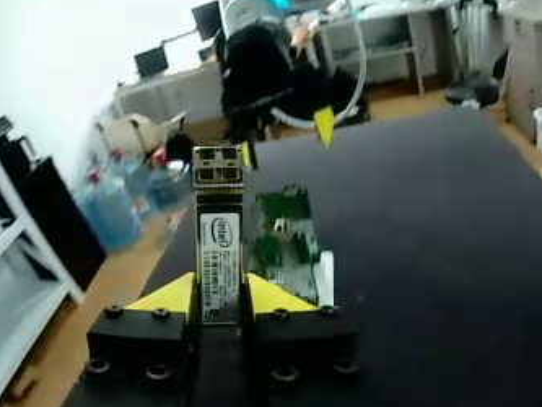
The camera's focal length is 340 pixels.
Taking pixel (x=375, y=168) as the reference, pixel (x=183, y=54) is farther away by 92 inches.
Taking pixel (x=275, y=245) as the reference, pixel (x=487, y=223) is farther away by 4 inches.
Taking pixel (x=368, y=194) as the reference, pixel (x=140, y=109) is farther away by 99 inches.
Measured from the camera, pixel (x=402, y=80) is 114 inches away.
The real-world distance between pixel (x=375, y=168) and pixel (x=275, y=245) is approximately 15 inches.
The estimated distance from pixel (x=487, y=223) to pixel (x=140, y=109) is 128 inches.
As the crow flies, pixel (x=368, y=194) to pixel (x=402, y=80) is 109 inches.
